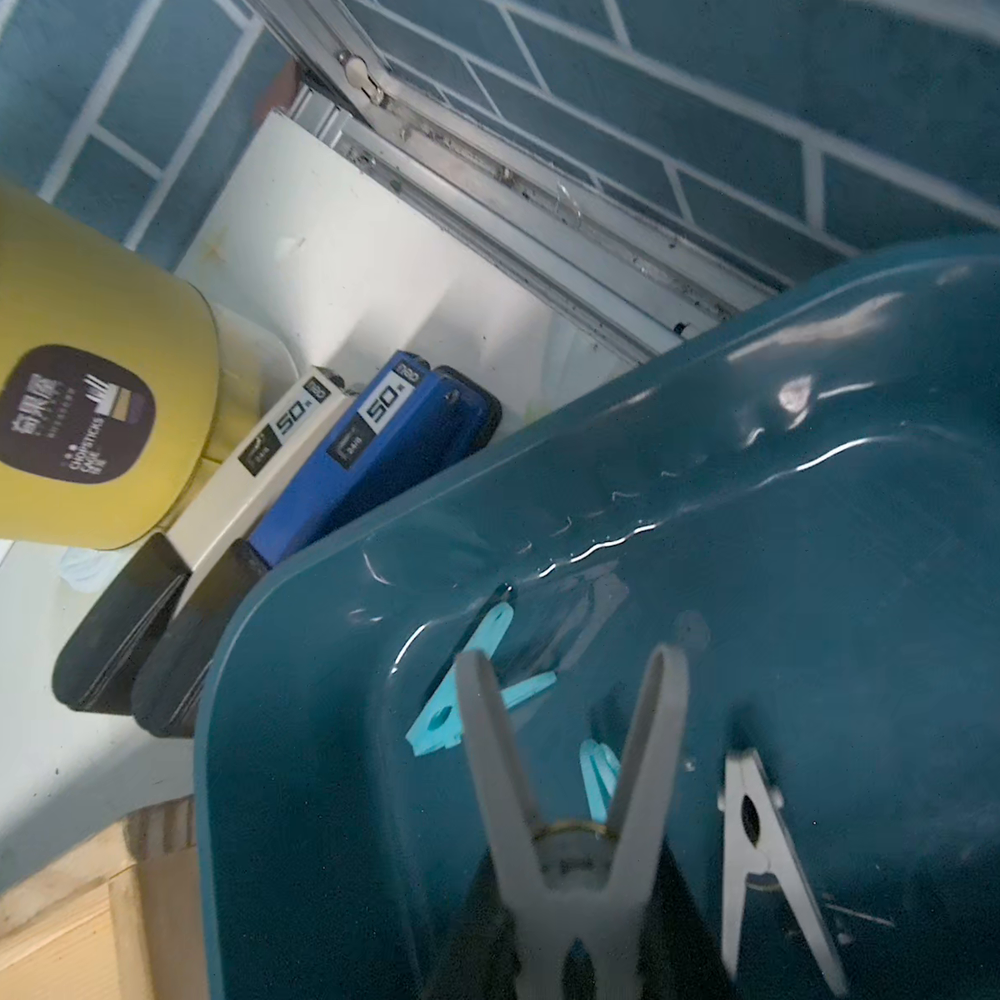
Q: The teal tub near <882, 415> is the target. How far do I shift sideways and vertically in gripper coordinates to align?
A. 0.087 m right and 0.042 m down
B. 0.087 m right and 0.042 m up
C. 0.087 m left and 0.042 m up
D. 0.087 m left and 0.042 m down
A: B
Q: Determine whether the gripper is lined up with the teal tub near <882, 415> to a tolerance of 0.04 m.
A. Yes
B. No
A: B
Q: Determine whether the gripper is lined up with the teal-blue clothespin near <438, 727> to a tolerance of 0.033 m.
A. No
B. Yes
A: A
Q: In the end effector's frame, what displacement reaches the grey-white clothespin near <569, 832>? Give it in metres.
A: 0.000 m right, 0.009 m up and 0.005 m back.
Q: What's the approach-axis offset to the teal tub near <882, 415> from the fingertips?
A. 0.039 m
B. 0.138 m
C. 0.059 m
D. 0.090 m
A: D
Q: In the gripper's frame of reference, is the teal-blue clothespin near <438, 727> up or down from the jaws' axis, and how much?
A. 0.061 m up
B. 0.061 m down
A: B
